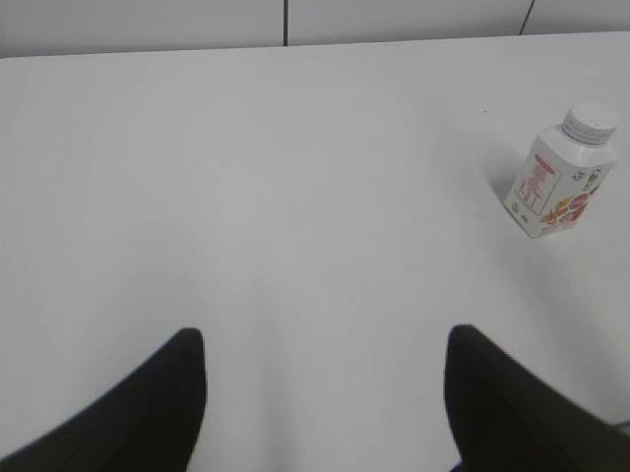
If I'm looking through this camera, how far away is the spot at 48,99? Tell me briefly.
Somewhere near 23.8 inches.
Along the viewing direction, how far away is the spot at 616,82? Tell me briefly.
The depth is 26.8 inches.
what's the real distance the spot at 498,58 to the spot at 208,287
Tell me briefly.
Just about 21.6 inches.
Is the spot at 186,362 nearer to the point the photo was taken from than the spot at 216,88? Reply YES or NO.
YES.
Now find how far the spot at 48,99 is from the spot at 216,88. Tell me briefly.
Around 8.0 inches, point to point.
